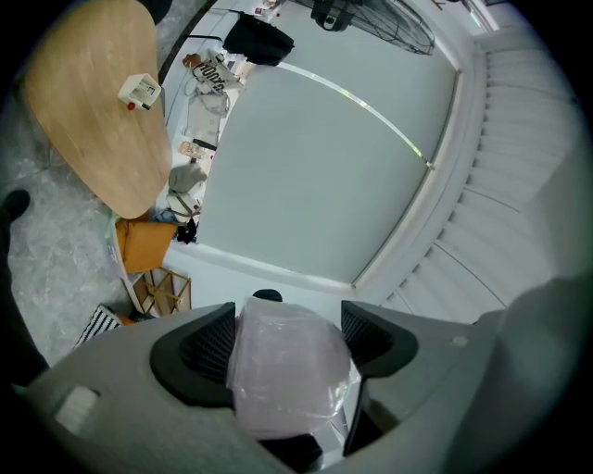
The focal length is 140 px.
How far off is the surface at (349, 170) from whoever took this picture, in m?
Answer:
About 1.14 m
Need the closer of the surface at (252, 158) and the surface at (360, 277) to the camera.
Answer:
The surface at (252, 158)
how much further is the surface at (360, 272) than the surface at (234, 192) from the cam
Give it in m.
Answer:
About 0.63 m
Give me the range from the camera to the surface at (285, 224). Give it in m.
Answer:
About 1.30 m
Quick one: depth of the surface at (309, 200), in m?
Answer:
About 1.22 m
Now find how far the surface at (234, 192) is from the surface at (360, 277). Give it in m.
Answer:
About 1.80 m
